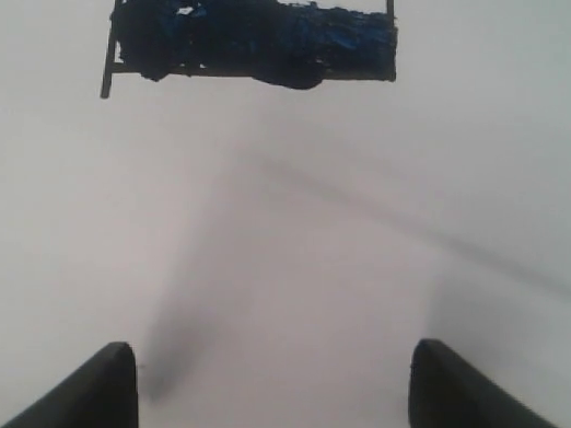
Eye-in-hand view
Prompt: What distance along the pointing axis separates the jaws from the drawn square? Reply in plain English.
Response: Projected onto the approach axis, the distance from the fingertips to the drawn square comes to 65 millimeters.

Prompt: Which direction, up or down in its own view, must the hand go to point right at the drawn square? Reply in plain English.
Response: As shown by the wrist cam, the gripper reaches the drawn square in aim by moving up.

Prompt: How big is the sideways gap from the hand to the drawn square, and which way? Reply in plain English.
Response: Laterally, the drawn square lies away from the gripper tips by 6 millimeters to the left.

